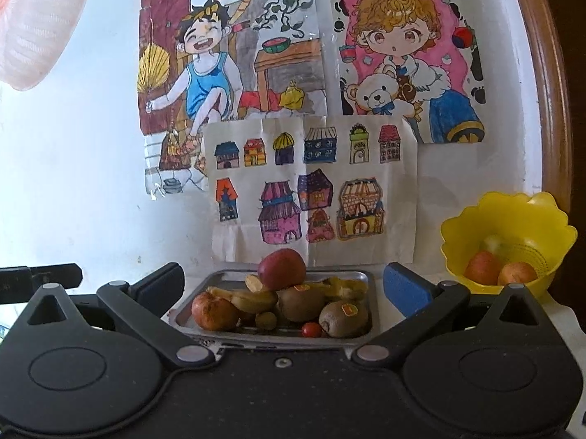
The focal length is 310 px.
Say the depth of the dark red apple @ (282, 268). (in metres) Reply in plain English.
The dark red apple @ (282, 268) sits 0.438 metres from the camera.

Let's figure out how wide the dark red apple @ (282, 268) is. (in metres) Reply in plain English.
To grasp the dark red apple @ (282, 268), the gripper must open about 0.072 metres.

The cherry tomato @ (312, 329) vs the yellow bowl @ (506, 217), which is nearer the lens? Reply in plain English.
The nearer to the camera, of the cherry tomato @ (312, 329) and the yellow bowl @ (506, 217), is the cherry tomato.

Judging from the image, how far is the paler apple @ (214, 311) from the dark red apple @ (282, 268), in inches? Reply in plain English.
The vector from the paler apple @ (214, 311) to the dark red apple @ (282, 268) has a length of 4.6 inches.

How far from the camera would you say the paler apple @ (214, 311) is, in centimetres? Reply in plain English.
In camera coordinates, the paler apple @ (214, 311) has a depth of 39.0 centimetres.

